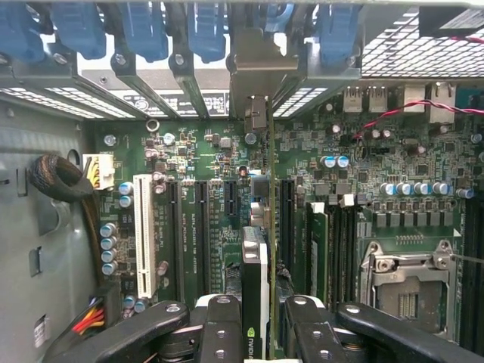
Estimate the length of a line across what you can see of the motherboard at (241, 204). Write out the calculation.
Physical span: about 27.4 cm
Opposite edges: (100, 194), (464, 222)
Span in the image = sqrt((464 - 100)^2 + (222 - 194)^2) = 365 px
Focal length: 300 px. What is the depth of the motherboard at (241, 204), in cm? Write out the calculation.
Depth = focal length * physical span / span in the image = 300 * 27.4 / 365 = 22.5 cm
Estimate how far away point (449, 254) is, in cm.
22.5
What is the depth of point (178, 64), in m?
0.104
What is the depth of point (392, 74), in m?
0.175
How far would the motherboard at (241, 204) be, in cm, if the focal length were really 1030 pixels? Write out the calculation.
Depth = focal length * physical span / span in the image = 1030 * 27.4 / 365 = 77.3 cm
